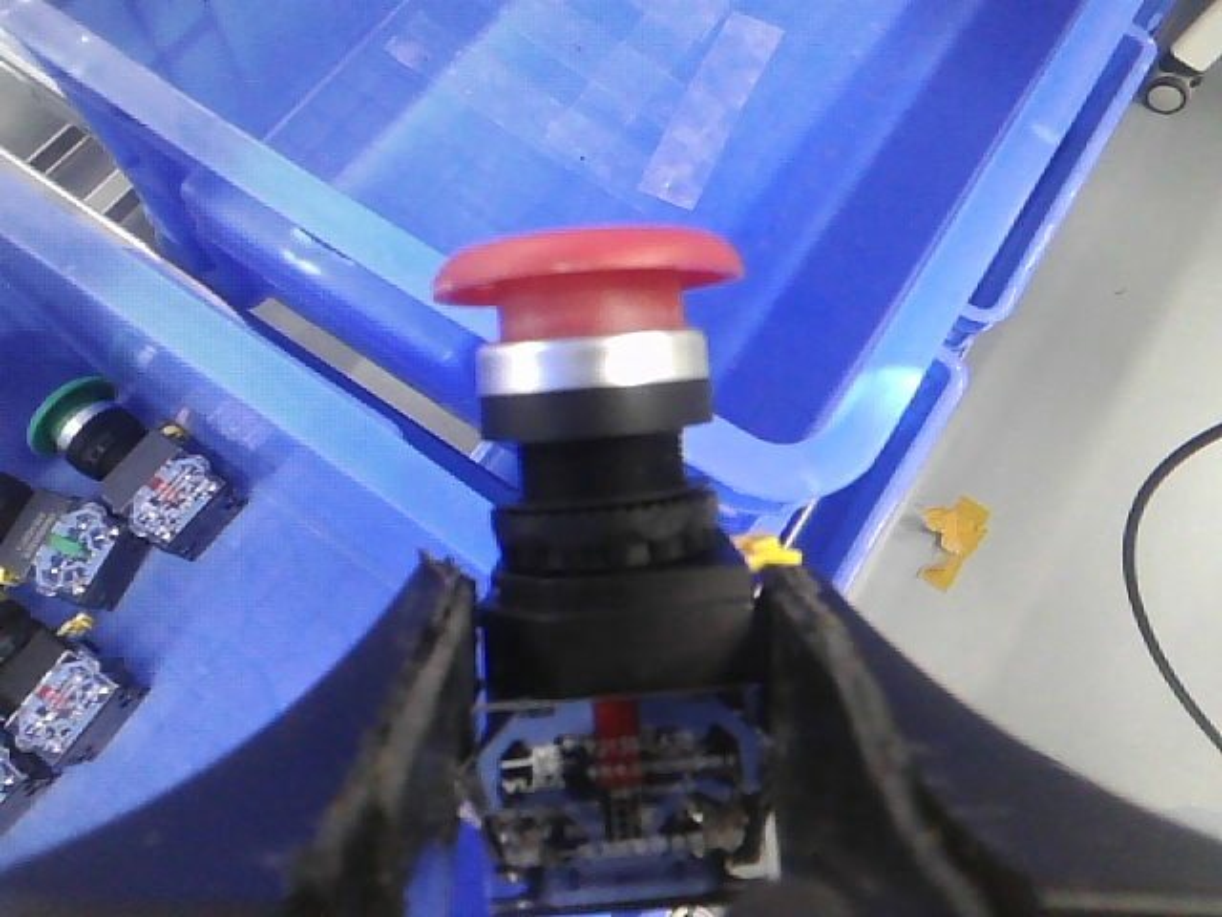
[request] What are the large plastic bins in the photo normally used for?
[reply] Storing and carrying items
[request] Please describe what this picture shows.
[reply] A gripper with dark fingers holds a mushroom-head push button switch above blue plastic bins, one of which contains several similar switches, with a pale floor visible to the right.
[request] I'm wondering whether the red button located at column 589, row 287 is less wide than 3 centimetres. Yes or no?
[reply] Yes.
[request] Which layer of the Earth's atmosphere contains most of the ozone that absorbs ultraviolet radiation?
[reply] The stratosphere contains most of the ozone.
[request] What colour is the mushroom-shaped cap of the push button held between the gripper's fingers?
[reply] The cap is red.
